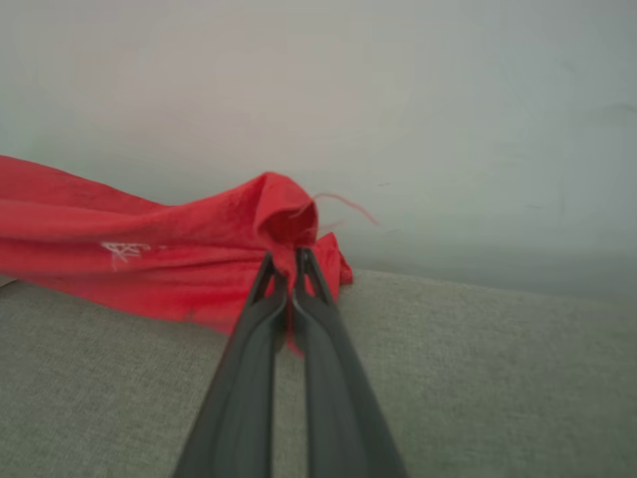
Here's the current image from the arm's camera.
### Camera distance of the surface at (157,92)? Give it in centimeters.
28.6 centimeters

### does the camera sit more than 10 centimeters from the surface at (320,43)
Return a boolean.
true

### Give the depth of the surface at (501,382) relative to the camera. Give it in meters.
0.184 meters

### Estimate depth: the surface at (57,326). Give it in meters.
0.196 meters

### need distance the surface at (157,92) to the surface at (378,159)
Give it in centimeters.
21.6 centimeters

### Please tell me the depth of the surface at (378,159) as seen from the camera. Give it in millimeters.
310 millimeters

